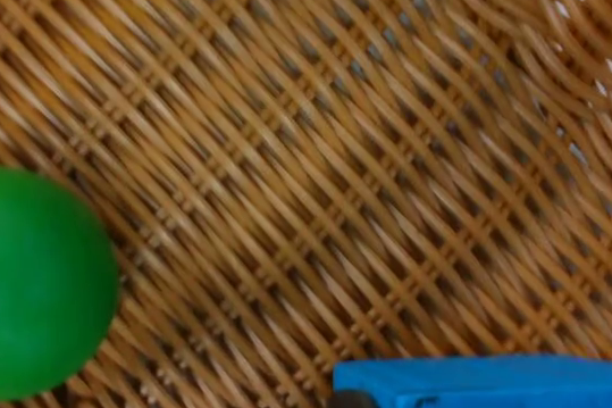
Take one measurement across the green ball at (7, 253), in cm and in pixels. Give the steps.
Actual span ≈ 4.3 cm
Edges: (7, 169), (7, 400)
Apparent span = 400 − 169 = 231 px
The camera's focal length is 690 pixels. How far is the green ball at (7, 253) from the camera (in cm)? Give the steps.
Distance = focal length × actual span / apparent span = 690 × 4.3 / 231 = 12.8 cm
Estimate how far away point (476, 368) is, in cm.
13.5
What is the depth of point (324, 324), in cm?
16.1
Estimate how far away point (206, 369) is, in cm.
15.9
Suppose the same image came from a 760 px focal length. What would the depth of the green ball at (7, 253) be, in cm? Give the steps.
Distance = focal length × actual span / apparent span = 760 × 4.3 / 231 = 14.1 cm
